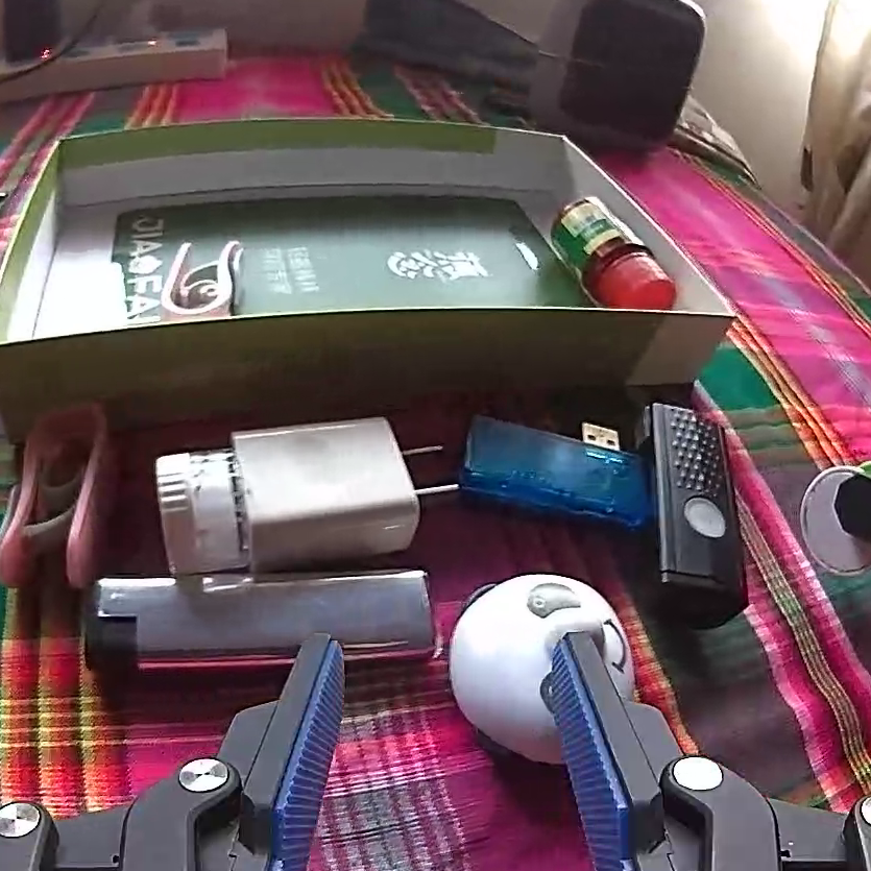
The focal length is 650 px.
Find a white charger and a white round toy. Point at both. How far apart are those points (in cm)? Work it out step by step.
White charger: at (290, 494), depth: about 14.2 cm
White round toy: at (510, 626), depth: about 13.4 cm
Offset in the image plane: about 5.6 cm
Depth offset = 14.2 - 13.4 = 0.8 cm
Distance = sqrt(offset in the image plane^2 + depth offset^2) = sqrt(5.6^2 + 0.8^2) = 5.7 cm
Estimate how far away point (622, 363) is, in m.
0.216
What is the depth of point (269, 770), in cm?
8.0
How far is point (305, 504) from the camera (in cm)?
14.2
